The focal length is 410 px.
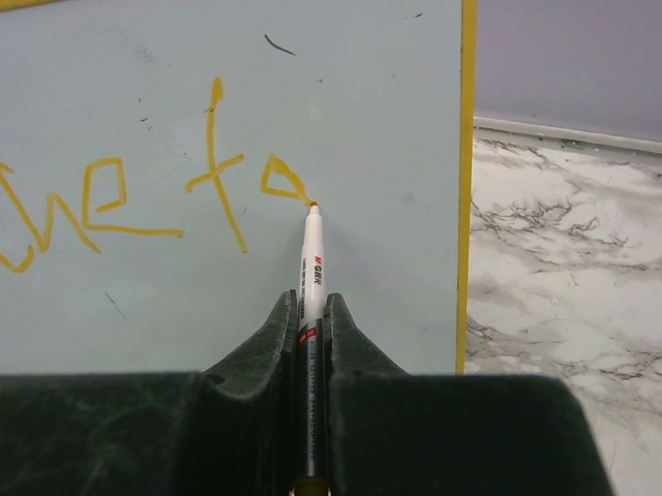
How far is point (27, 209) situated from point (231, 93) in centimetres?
10.6

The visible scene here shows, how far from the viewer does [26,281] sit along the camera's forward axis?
0.641 feet

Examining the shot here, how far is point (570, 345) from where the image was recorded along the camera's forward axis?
1.063ft

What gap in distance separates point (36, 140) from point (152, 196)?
48mm

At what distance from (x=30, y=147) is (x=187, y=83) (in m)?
0.071

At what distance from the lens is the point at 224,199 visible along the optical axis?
18.1 cm

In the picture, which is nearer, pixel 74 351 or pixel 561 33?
pixel 74 351

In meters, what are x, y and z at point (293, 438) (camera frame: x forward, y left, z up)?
(0.093, 0.009, -0.043)

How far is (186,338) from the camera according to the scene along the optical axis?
0.734 feet

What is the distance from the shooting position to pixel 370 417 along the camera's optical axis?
0.032m

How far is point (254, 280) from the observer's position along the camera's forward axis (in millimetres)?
205

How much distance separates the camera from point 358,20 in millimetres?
147

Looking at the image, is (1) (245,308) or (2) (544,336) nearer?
(1) (245,308)

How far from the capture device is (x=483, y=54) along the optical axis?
419 millimetres

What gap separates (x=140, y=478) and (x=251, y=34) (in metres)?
0.153

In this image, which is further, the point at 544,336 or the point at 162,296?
the point at 544,336

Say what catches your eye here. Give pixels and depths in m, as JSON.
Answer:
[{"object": "marker", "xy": [309, 264], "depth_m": 0.155}]

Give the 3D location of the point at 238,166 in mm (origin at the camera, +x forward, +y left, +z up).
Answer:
(174, 41, 36)
